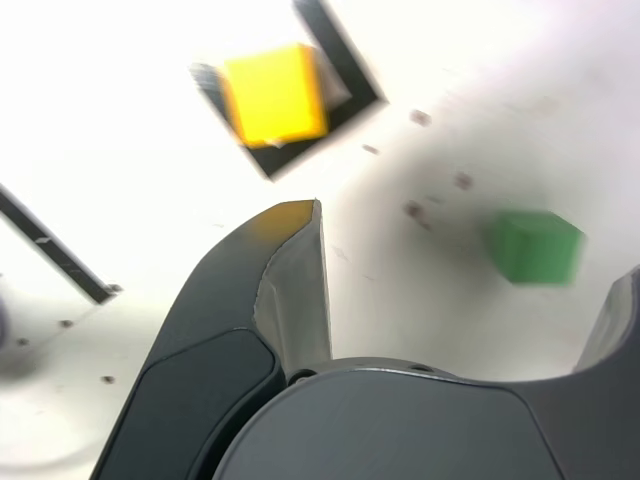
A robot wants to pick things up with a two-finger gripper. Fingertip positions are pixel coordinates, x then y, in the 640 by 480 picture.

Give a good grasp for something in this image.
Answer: [[487, 281], [575, 206]]

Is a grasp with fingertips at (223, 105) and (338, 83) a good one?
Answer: Yes

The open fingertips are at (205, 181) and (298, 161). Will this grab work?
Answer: No

